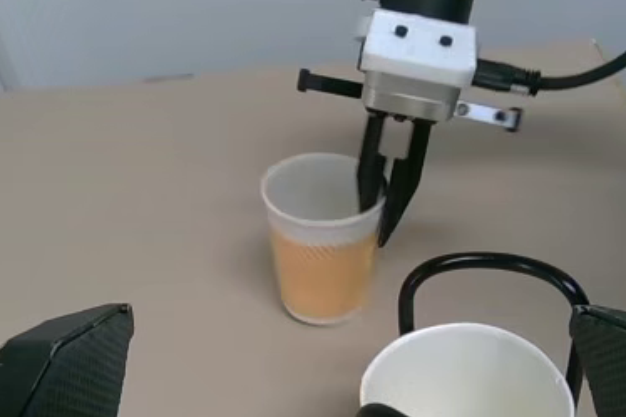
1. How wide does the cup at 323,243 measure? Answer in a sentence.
That'd be about 5.8 cm.
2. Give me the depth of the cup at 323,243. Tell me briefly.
35.3 cm, roughly.
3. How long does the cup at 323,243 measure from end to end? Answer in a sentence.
I'd guess 9.9 cm.
